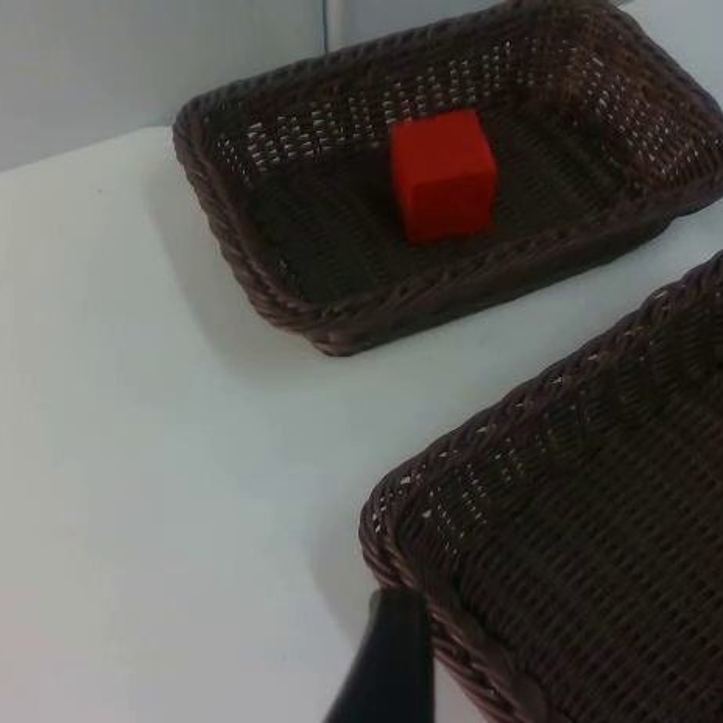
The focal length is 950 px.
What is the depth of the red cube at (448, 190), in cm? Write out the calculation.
Real span ≈ 6.9 cm
Edge pixels: (432, 117), (458, 236)
Apparent span = √((458 − 432)² + (236 − 117)²) = 122 px
Depth = focal length × real span / apparent span = 950 × 6.9 / 122 = 53.7 cm
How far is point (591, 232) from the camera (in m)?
0.501
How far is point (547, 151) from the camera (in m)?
0.610
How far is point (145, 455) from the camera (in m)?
0.511
